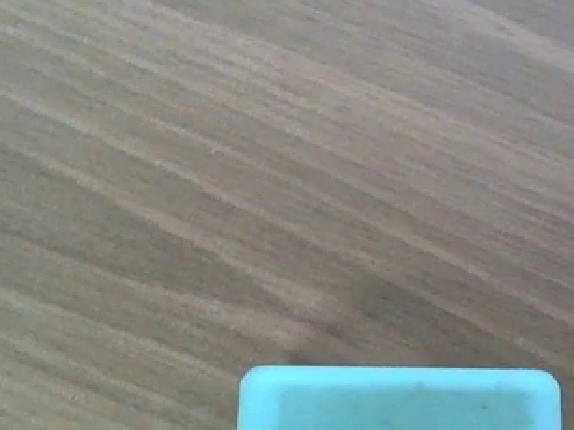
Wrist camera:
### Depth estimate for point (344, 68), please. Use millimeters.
around 123 mm

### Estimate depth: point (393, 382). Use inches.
around 3.4 in

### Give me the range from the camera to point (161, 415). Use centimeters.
around 11.4 cm

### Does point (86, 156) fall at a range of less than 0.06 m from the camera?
nope

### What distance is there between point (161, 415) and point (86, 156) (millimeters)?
around 43 mm

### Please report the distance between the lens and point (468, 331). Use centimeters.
around 11.1 cm

